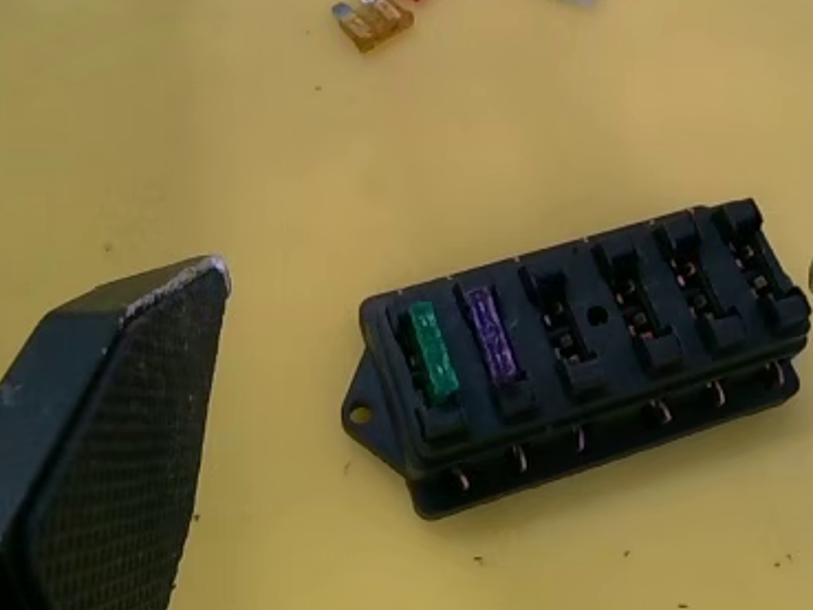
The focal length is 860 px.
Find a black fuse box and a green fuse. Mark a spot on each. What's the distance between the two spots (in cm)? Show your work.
Black fuse box: at (527, 368), depth ≈ 17.4 cm
Green fuse: at (426, 322), depth ≈ 17.3 cm
Gap in the image plane ≈ 2.3 cm
Depth gap = 17.4 − 17.3 = 0.1 cm
Straight-line distance = √(gap in the image plane² + depth gap²) = √(2.3² + 0.1²) = 2.3 cm
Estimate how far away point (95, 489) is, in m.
0.067
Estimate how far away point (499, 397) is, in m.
0.168
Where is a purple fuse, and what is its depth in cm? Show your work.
Pixel: (483, 313)
Edge pixels: (475, 290), (508, 381)
Apparent span = √((508 − 475)² + (381 − 290)²) = 97 px
Physical span ≈ 2.0 cm
Distance = focal length × physical span ÷ apparent span = 860 × 2.0 ÷ 97 = 17.7 cm
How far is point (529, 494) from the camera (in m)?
0.191
